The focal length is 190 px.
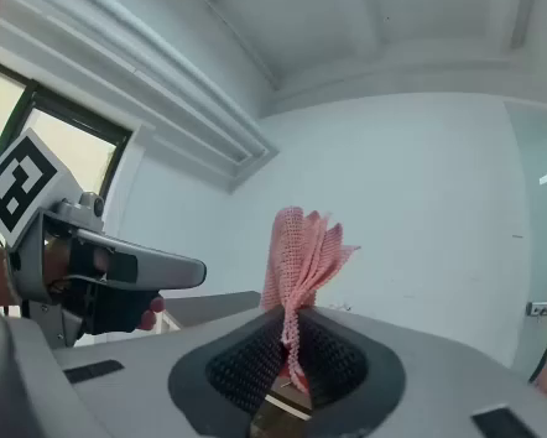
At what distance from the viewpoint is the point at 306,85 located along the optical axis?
2.050 meters

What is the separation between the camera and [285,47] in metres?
1.980

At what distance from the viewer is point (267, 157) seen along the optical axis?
1903 mm

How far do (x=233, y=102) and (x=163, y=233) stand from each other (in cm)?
120.1

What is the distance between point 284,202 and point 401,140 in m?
1.116

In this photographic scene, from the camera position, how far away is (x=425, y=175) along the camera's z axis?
42.83 inches

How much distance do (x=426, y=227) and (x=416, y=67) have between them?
183.5cm

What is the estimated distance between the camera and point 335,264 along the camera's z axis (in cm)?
11.3

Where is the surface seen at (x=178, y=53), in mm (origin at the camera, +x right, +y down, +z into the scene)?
(-650, -1084, 931)

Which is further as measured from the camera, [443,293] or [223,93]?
[223,93]

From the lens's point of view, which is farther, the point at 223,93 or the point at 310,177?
the point at 310,177

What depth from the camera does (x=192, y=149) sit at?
5.280ft

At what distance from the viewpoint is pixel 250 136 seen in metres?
1.681

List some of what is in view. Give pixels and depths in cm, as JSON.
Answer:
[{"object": "cloth", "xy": [301, 257], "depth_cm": 11.6}]

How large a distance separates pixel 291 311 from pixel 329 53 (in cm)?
299.0

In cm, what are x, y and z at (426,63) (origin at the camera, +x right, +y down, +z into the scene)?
(166.3, -171.5, 130.5)

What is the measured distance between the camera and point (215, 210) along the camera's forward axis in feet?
6.362

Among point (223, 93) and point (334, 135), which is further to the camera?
point (334, 135)
